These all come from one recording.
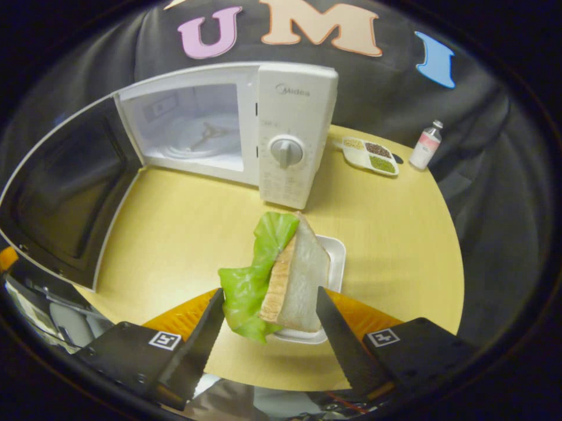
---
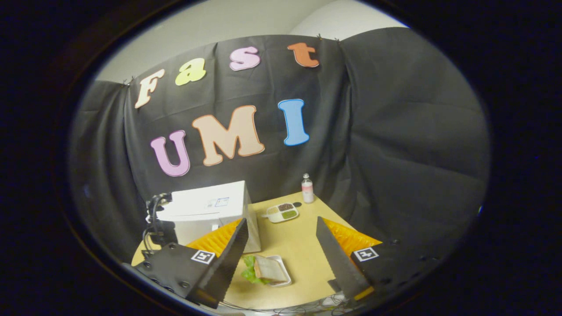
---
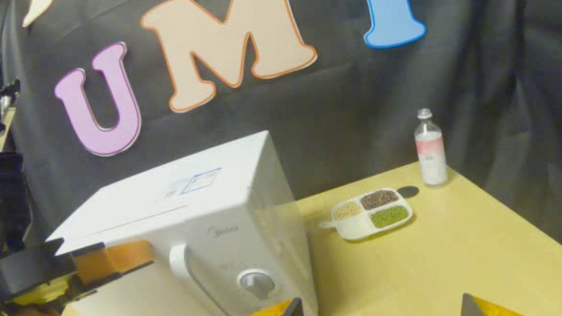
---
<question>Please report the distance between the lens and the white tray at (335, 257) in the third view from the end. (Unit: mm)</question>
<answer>237 mm</answer>
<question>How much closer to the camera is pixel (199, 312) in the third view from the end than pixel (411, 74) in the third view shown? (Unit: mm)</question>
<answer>578 mm</answer>
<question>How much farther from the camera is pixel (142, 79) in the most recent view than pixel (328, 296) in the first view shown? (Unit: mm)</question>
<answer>563 mm</answer>
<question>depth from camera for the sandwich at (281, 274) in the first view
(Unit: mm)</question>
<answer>130 mm</answer>
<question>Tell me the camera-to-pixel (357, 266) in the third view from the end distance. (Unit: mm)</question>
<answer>254 mm</answer>
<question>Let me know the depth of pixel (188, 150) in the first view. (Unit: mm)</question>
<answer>338 mm</answer>
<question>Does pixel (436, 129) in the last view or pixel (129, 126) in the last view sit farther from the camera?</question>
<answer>Pixel (129, 126) in the last view</answer>
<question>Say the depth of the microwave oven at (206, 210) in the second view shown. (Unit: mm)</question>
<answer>393 mm</answer>
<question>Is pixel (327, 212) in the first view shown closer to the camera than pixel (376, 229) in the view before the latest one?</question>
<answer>Yes</answer>
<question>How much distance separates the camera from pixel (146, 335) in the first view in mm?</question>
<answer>53 mm</answer>
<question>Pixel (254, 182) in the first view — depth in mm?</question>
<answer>333 mm</answer>
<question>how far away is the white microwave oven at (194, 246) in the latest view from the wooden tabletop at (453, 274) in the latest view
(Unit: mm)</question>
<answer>351 mm</answer>
